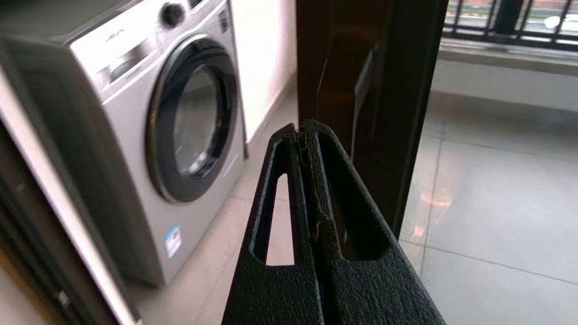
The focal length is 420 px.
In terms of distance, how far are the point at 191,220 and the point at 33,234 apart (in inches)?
23.54

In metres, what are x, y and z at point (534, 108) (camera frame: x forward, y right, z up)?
(1.891, 1.085, 0.242)

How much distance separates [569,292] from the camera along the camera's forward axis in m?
1.265

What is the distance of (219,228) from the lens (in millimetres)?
1474

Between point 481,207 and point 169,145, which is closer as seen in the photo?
point 169,145

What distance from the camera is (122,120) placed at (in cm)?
90.8

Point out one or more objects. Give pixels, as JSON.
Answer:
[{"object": "handle", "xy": [366, 89]}]

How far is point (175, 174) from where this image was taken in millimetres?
1111

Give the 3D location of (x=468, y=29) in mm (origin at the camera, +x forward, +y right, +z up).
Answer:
(1899, 804, 598)

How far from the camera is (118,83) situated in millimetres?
875

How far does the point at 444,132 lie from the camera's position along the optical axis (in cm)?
180.9

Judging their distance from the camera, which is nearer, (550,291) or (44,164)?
(44,164)

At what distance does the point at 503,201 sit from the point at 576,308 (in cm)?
40.4

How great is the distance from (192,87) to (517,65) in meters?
1.442

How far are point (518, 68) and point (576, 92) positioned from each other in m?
0.254

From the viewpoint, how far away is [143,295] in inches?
49.77

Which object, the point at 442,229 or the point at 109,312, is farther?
the point at 442,229

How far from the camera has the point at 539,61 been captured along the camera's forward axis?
5.881 feet
